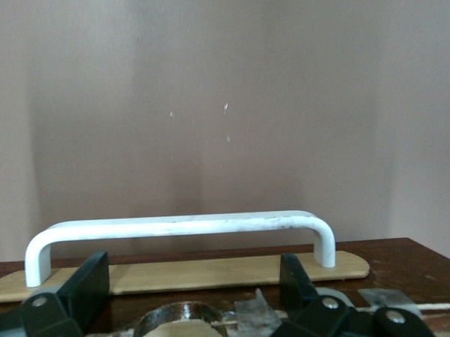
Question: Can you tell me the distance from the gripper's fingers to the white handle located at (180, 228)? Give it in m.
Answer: 0.025 m

